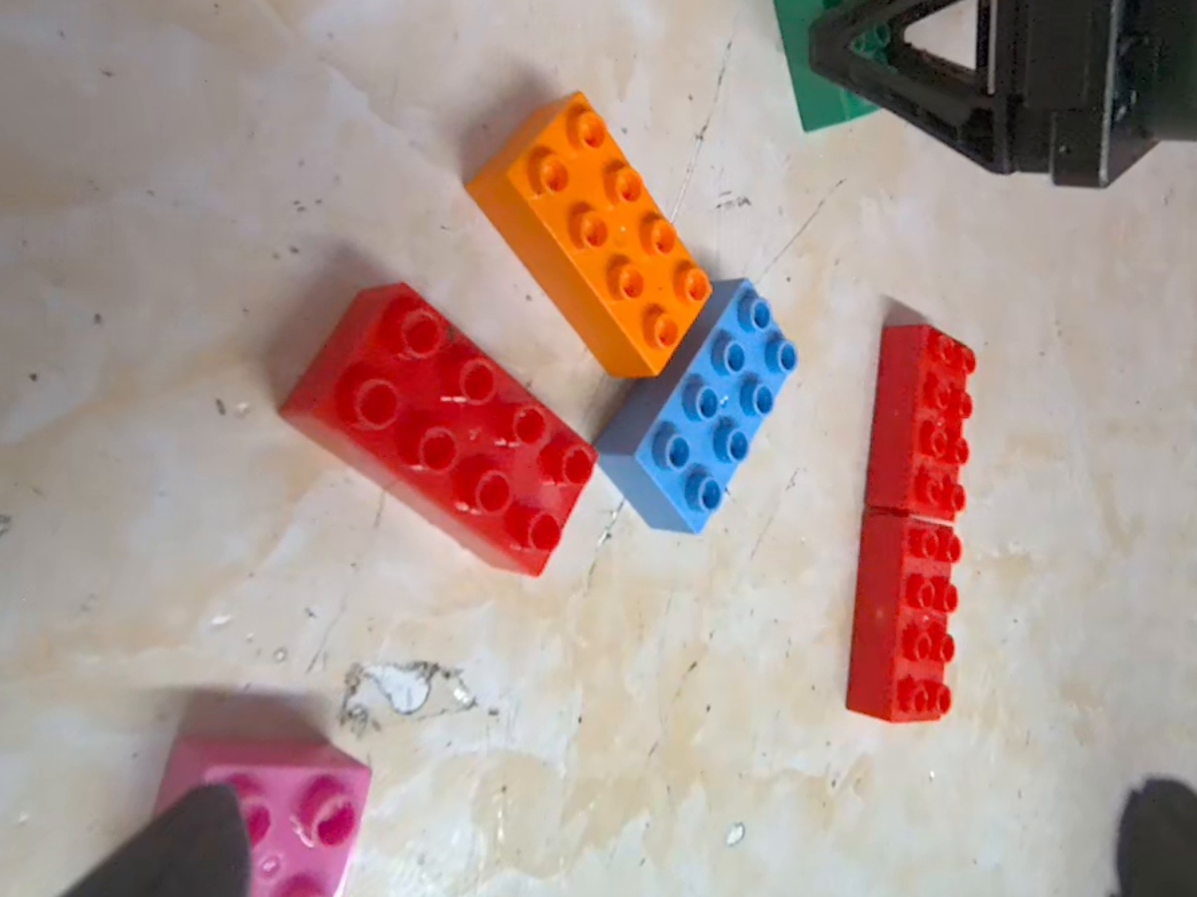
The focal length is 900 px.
### Not the length, the width: how wide is the blue brick at column 680, row 436?
3 centimeters

### Does the blue brick at column 680, row 436 or the red lego brick at column 403, row 396 sit farther from the camera?
The blue brick

### how wide the orange brick at column 563, row 195 is?
4 centimeters

### longest dimension the blue brick at column 680, row 436
7 centimeters

### What is the maximum extent of the orange brick at column 563, row 195?
6 centimeters

### how far away is the orange brick at column 563, row 195 from the camera in this shot
21 centimeters

